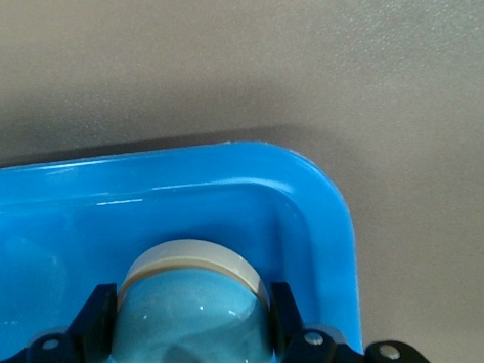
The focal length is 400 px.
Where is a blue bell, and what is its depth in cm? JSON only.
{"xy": [190, 319], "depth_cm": 12.3}
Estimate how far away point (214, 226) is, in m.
0.17
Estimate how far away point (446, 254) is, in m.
0.17
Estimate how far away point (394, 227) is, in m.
0.17
